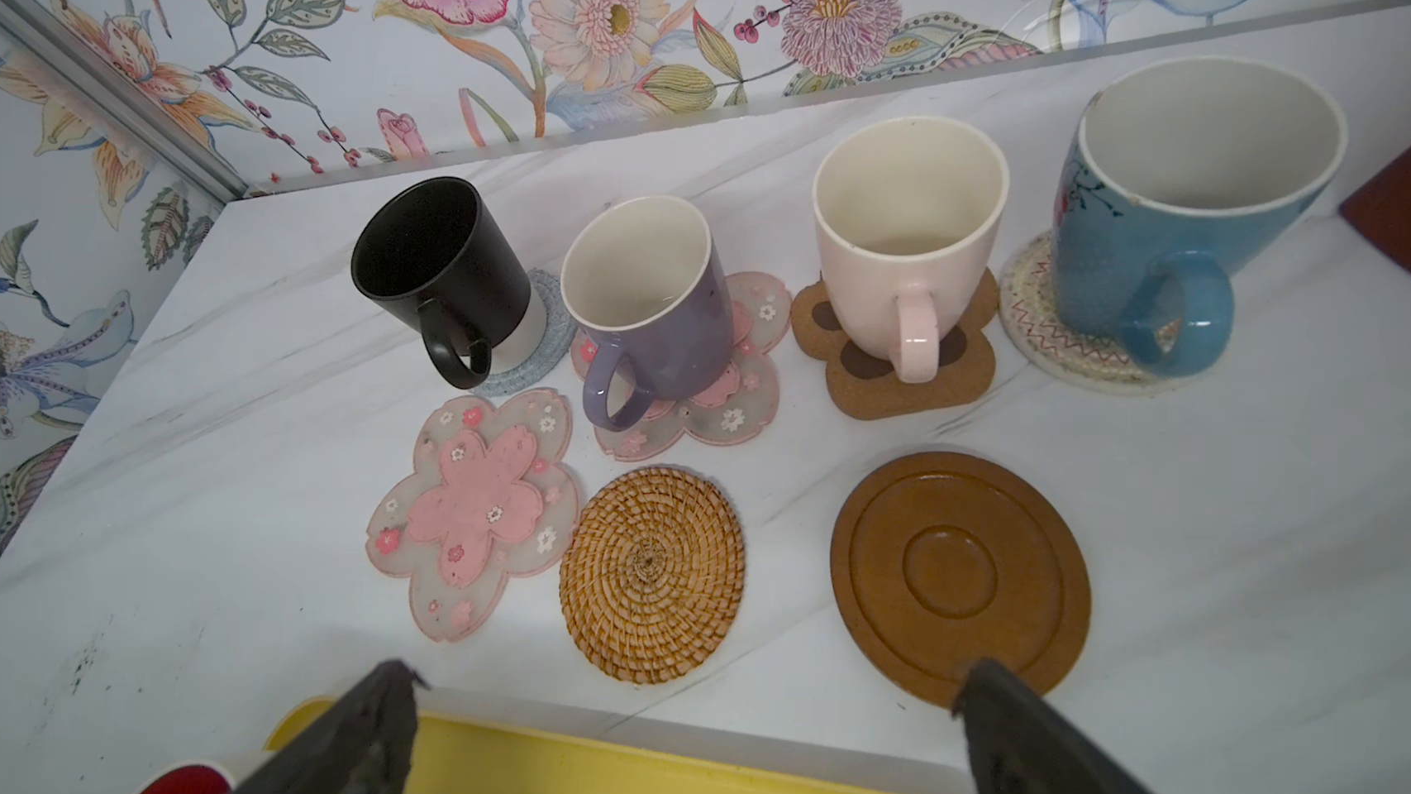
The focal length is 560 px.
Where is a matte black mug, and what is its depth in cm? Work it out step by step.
Position in the image: (457, 262)
Endpoints: (404, 321), (499, 229)
Size in pixels = √((499 - 404)² + (321 - 229)²) = 132 px
Real size ≈ 7.5 cm
Distance = focal length · real size / size in pixels = 560 · 7.5 / 132 = 31.8 cm
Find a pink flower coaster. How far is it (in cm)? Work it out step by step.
Position in the image: (468, 528)
Endpoints: (390, 575), (570, 424)
Size in pixels = √((570 - 390)² + (575 - 424)²) = 235 px
Real size ≈ 14.4 cm
Distance = focal length · real size / size in pixels = 560 · 14.4 / 235 = 34.3 cm
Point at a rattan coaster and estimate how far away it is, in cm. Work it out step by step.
Position in the image: (655, 558)
Endpoints: (570, 543), (737, 608)
Size in pixels = √((737 - 570)² + (608 - 543)²) = 179 px
Real size ≈ 10.3 cm
Distance = focal length · real size / size in pixels = 560 · 10.3 / 179 = 32.2 cm
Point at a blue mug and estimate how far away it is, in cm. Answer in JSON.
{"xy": [1212, 141], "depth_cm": 24.0}
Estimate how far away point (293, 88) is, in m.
0.571
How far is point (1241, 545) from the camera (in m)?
0.241
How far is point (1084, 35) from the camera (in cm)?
41.8
